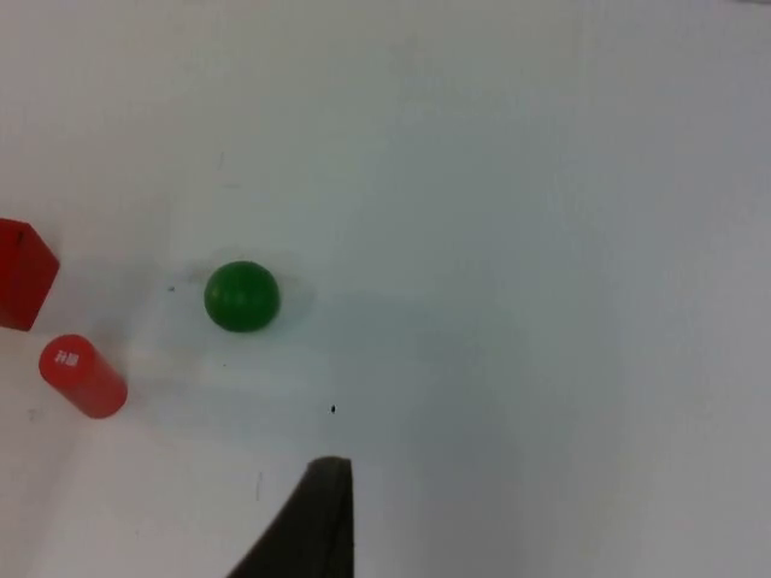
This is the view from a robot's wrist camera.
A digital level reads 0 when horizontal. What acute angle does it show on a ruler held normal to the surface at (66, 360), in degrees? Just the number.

88

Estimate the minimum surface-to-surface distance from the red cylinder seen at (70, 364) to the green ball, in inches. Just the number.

2.4

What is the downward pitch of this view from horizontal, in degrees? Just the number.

62

